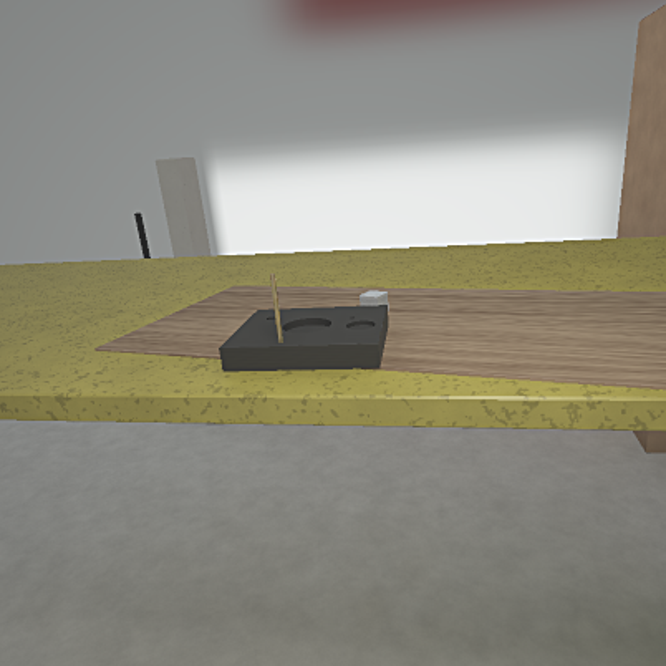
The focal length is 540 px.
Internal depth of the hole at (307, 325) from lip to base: 0.3 in
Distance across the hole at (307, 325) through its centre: 1.9 in
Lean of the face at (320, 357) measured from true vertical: 0°
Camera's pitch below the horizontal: 18°
